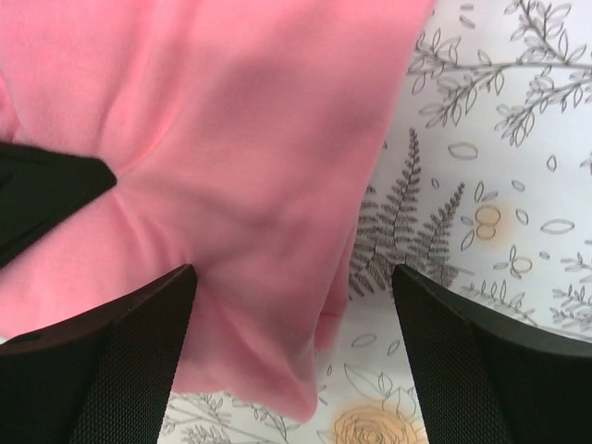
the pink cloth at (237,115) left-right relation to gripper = left
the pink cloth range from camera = 13 centimetres
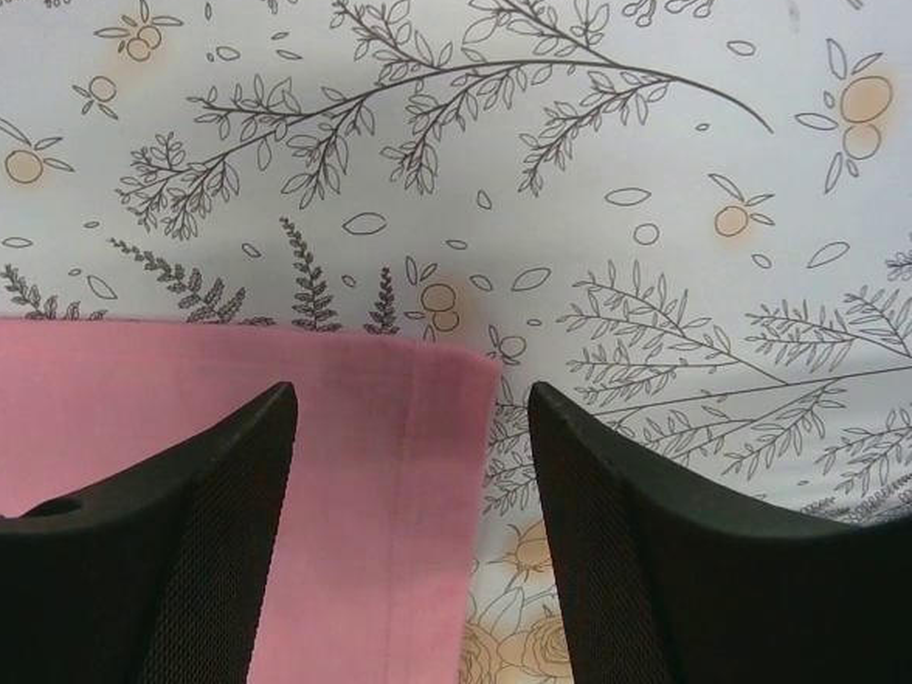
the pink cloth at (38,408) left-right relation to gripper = left
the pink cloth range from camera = 16 centimetres
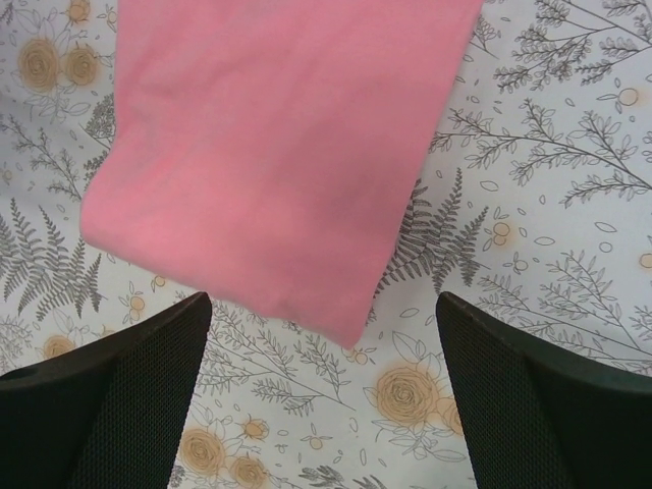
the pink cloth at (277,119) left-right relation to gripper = left
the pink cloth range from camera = 24 centimetres
